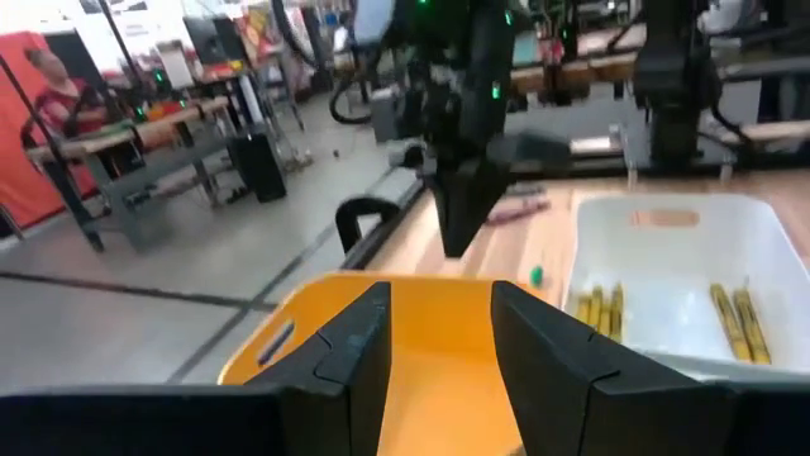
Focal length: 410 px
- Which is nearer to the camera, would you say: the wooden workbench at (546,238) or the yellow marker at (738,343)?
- The yellow marker.
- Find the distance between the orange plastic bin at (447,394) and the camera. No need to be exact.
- 12 in.
